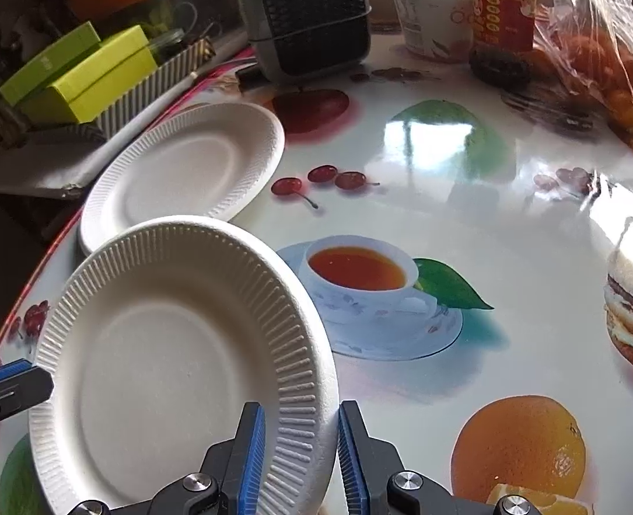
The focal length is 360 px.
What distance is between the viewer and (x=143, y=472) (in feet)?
0.405

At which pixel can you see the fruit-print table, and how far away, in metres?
(502, 204), 0.197 metres

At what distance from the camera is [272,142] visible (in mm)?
242

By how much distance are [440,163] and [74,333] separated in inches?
9.66

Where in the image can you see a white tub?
(432, 11)

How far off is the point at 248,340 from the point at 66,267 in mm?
209

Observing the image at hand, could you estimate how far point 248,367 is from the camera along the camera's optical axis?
134 millimetres

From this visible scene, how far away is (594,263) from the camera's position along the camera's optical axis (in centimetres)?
16.2

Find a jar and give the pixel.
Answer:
(502, 11)

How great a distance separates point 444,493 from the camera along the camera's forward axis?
66 millimetres

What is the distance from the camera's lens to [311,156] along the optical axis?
0.824 feet

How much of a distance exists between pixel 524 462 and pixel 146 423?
0.167 meters

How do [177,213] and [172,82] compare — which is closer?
[177,213]

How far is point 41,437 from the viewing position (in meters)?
0.132

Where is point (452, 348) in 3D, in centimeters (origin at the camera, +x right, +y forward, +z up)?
(6.2, 15.1, -3.9)

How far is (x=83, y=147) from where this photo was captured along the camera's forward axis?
1.303ft

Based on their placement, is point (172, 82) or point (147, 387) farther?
point (172, 82)

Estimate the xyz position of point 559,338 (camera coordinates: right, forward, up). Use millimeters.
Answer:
(118, 142, -33)

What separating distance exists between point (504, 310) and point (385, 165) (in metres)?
0.122

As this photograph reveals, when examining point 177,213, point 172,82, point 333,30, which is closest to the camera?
point 177,213

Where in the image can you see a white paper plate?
(169,379)
